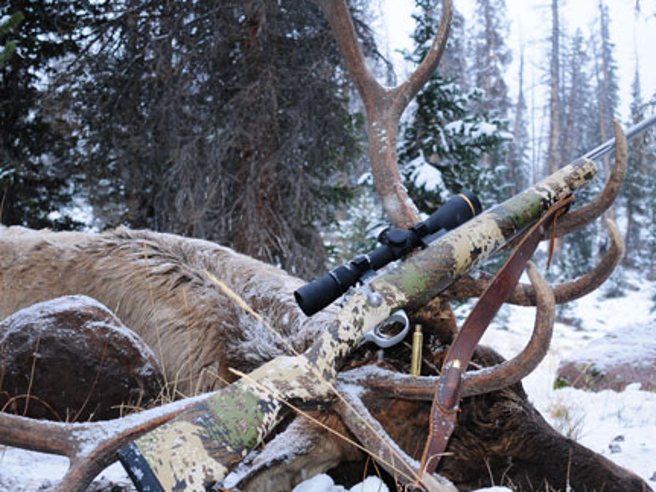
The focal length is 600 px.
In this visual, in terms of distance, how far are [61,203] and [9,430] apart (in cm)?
757

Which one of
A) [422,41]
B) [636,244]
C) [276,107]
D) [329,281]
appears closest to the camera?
[329,281]

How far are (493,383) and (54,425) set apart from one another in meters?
1.34

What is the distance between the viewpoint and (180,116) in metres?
7.59

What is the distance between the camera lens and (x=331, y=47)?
24.7 feet

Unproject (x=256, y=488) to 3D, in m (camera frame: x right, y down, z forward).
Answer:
(-0.23, 0.78, 1.95)

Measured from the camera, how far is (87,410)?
2.52 metres

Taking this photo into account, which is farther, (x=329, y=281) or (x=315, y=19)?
(x=315, y=19)

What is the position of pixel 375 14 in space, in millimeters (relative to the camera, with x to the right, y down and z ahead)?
(684, -3306, 8530)

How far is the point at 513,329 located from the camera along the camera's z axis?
56.4 ft

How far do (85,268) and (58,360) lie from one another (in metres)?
1.05

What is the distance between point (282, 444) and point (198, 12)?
258 inches

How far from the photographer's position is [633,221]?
31331 millimetres

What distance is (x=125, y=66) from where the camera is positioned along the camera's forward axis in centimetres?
770

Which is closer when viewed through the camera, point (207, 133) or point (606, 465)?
point (606, 465)

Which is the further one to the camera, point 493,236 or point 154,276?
point 154,276

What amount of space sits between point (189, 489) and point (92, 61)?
24.0 ft

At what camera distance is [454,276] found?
2.12 meters

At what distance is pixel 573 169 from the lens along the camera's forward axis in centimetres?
260

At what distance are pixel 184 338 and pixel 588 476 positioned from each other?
6.12 ft

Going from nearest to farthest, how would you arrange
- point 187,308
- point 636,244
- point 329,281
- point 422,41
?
point 329,281, point 187,308, point 422,41, point 636,244

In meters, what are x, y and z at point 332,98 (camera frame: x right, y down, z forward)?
(0.07, -1.88, 7.64)

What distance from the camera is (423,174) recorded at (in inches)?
432
